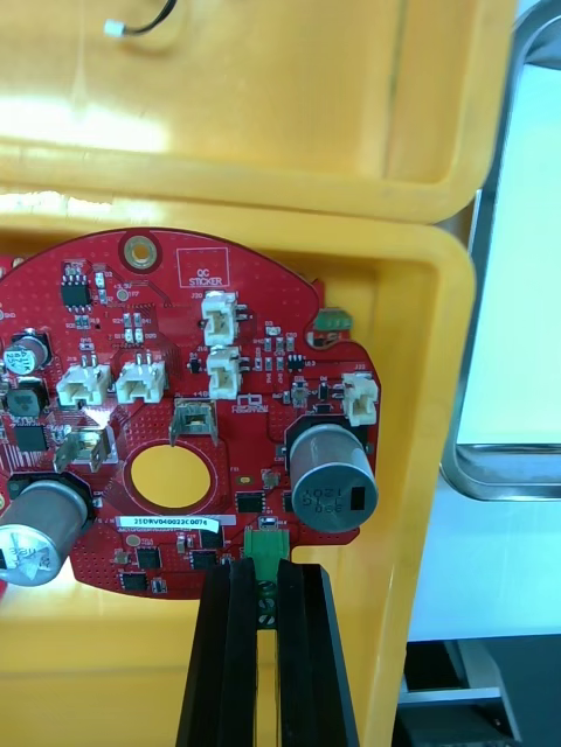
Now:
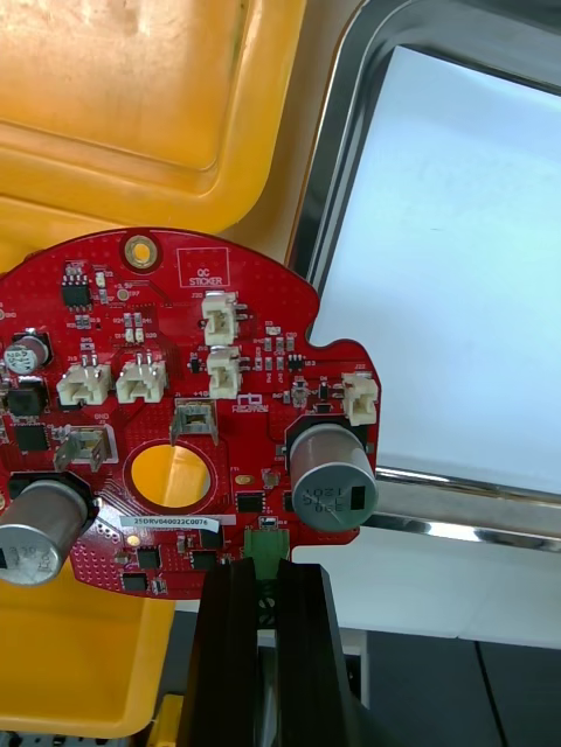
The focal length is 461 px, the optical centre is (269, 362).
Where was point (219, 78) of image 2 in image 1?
[380, 111]
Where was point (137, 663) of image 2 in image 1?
[375, 681]
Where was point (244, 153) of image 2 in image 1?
[471, 144]
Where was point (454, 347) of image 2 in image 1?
out of view
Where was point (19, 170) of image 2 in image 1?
[289, 184]
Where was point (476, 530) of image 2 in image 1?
out of view
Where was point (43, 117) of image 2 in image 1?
[237, 162]
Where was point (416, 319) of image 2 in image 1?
out of view
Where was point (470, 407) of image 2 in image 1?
out of view
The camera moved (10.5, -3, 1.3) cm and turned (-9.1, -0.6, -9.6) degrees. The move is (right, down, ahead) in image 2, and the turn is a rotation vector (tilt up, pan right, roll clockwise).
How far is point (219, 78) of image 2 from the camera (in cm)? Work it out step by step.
Same point in image 1: (380, 111)
Lens distortion: small
Corrected for the turn = (380, 111) rotated by (9.1, 0.6, 9.6) degrees = (448, 32)
Disparity in x = 448 - 219 = 229 px
Pixels from centre = 448 - 269 = 179 px
Depth = (focal length * move right - pixels from centre * move ahead) / disparity = (461 * 10.5 - 179 * 1.3) / 229 = (4840.5 - 232.7) / 229 = 4607.8 / 229 = 20.1 cm
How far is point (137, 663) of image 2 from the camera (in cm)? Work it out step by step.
Same point in image 1: (375, 681)
Lens distortion: small
Corrected for the turn = (375, 681) rotated by (9.1, 0.6, 9.6) degrees = (326, 595)
Disparity in x = 326 - 137 = 189 px
Pixels from centre = 326 - 269 = 57 px
Depth = (focal length * move right - pixels from centre * move ahead) / disparity = (461 * 10.5 - 57 * 1.3) / 189 = (4840.5 - 74.1) / 189 = 4766.4 / 189 = 25.2 cm
